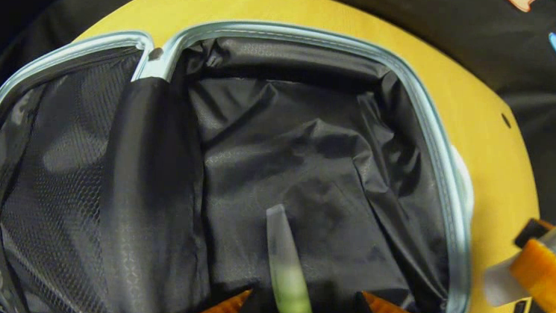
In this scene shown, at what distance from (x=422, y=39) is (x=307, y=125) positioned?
496 mm

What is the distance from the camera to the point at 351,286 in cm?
16.4

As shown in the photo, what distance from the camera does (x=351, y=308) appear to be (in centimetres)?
15.3

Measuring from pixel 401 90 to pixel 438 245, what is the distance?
0.174 meters

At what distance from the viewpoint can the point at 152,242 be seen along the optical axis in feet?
0.325

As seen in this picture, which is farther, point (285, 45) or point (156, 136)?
point (285, 45)

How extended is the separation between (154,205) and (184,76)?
12.0 cm

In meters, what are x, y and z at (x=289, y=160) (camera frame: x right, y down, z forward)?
(0.010, 0.004, 0.197)

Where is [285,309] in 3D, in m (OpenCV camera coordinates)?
(0.002, 0.111, 0.125)

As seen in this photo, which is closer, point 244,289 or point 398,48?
point 244,289

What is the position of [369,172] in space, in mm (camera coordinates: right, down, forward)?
(86, 15, 212)

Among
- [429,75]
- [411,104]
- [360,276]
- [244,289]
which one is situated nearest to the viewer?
[244,289]

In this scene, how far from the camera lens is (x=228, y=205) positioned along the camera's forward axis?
6.70 inches

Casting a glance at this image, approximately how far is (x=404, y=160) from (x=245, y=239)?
6.44 inches

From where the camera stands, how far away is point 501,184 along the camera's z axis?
324 millimetres

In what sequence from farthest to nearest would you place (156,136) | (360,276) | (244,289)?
(360,276), (244,289), (156,136)

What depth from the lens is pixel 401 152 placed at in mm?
210

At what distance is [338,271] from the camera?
0.169 meters

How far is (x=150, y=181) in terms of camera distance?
0.109 m

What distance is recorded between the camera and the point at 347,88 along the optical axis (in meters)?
0.242

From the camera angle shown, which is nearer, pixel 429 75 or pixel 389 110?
pixel 389 110

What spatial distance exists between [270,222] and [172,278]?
0.284 feet

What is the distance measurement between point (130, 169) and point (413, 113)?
22.8 cm
